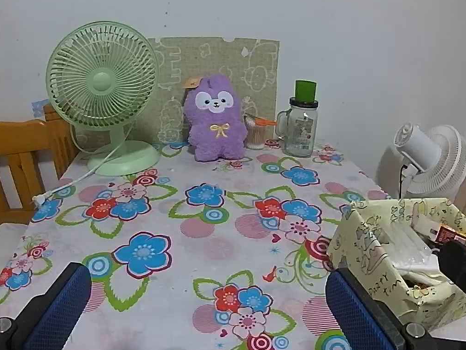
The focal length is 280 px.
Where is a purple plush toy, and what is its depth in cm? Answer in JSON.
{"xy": [212, 108], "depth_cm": 64.6}
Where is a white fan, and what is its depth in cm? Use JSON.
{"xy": [437, 154], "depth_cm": 67.9}
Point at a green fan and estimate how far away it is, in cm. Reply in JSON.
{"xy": [102, 69], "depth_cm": 45.4}
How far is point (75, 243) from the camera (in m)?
0.397
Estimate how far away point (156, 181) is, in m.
0.577
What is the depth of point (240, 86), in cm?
73.3
